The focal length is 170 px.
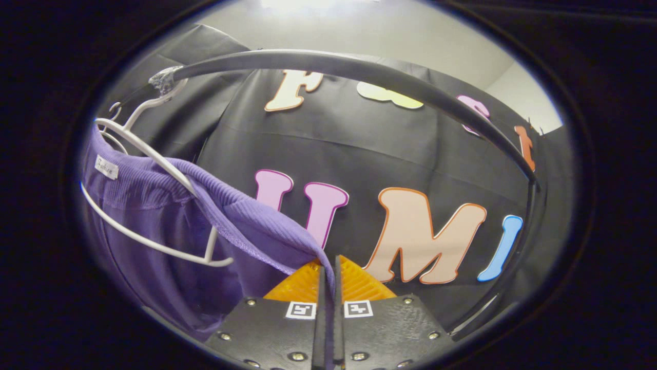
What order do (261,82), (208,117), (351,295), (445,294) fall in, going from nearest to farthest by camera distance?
(351,295) < (445,294) < (208,117) < (261,82)

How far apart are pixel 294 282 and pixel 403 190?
1.069 ft

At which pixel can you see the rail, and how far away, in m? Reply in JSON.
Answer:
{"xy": [360, 67], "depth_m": 0.073}

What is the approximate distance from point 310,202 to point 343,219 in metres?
0.103

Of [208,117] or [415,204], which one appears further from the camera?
[208,117]

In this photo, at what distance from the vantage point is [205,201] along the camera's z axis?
111 mm

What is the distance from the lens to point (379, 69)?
73 mm

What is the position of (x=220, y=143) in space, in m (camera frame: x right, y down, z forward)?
(-0.454, -0.215, 0.547)

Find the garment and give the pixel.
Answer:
(170, 226)

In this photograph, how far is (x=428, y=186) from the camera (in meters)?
0.374

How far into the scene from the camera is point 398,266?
350 mm

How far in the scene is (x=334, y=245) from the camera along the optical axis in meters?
0.398

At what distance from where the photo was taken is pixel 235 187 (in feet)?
1.700

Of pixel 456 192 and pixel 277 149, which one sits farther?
pixel 277 149

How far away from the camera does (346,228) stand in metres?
0.397

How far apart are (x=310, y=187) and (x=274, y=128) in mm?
296

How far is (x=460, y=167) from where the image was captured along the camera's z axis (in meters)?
0.381

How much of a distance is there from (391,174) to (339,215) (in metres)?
0.177

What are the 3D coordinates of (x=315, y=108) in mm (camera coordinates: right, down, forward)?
(-49, -320, 508)

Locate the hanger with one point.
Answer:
(156,247)
